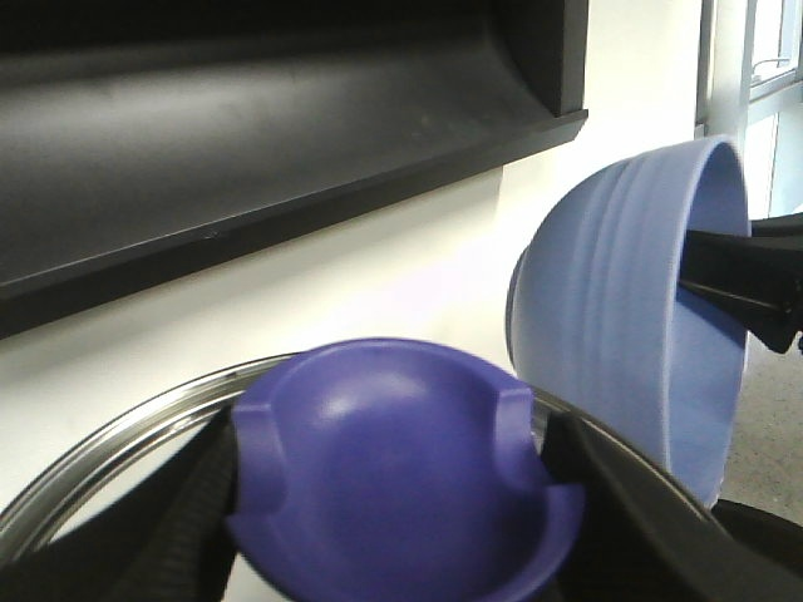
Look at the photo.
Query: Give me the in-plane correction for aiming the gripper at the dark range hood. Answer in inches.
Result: left 3.9 in, up 1.2 in
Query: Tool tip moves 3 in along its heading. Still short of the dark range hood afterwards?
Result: yes
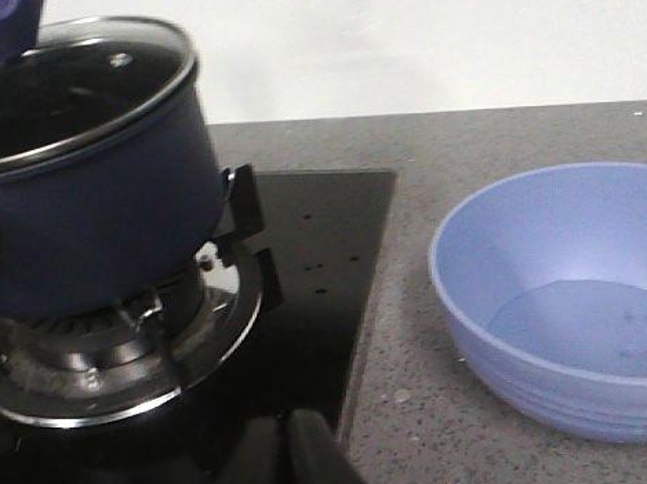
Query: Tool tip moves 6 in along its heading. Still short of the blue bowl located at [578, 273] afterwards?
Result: yes
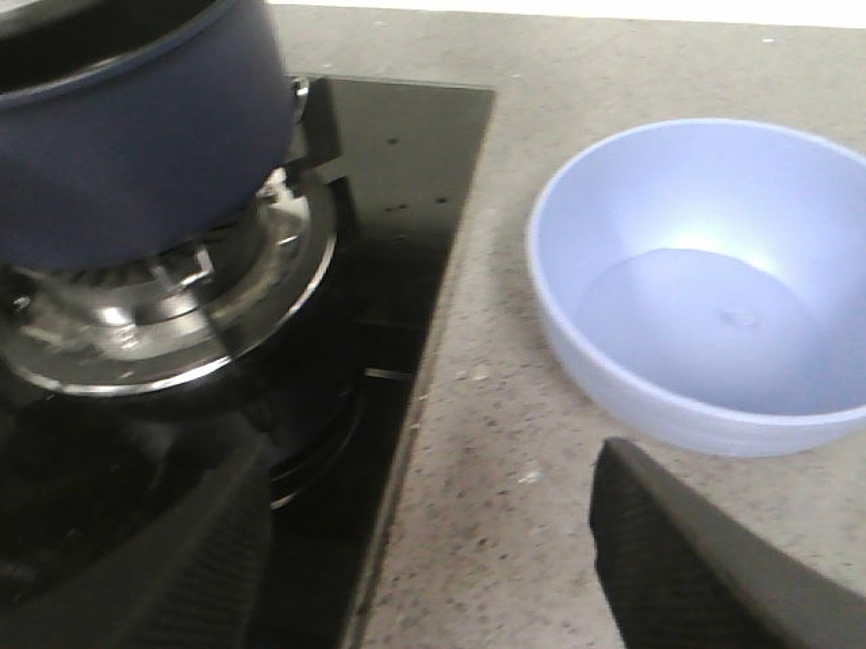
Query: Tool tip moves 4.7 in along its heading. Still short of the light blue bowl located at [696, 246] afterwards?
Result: yes
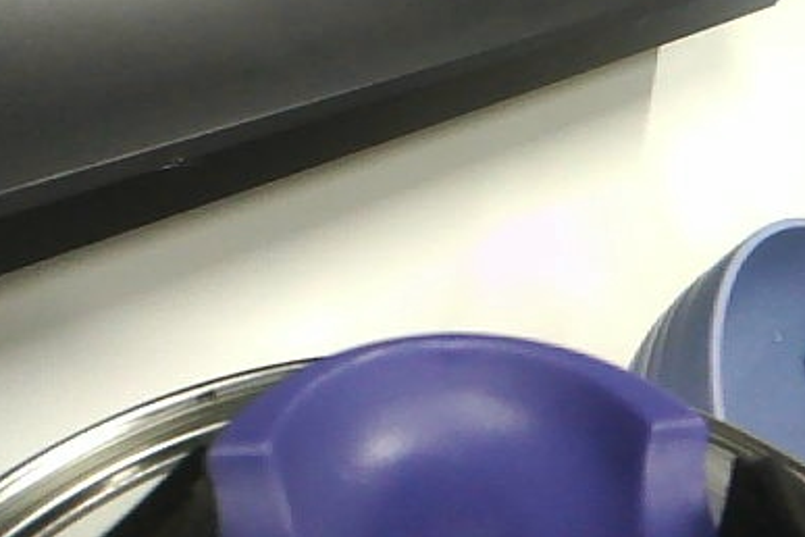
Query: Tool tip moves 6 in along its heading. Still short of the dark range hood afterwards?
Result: yes
